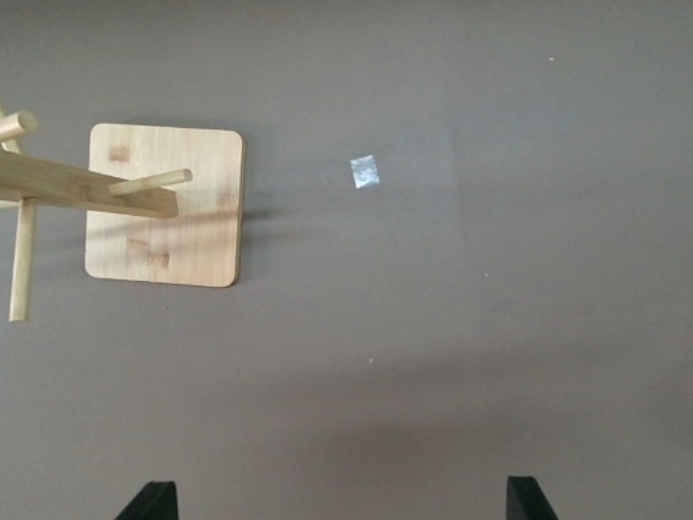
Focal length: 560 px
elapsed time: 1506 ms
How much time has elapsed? 1506 ms
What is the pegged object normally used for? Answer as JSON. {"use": "hanging items such as mugs"}
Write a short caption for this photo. A wooden stand with pegs and a small shiny square sit on a plain grey surface.
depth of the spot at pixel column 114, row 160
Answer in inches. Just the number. 23.5
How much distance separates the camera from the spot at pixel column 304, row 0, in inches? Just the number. 22.7
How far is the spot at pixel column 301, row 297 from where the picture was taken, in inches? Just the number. 23.0
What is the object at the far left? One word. Rack
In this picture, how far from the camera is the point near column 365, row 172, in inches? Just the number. 22.6
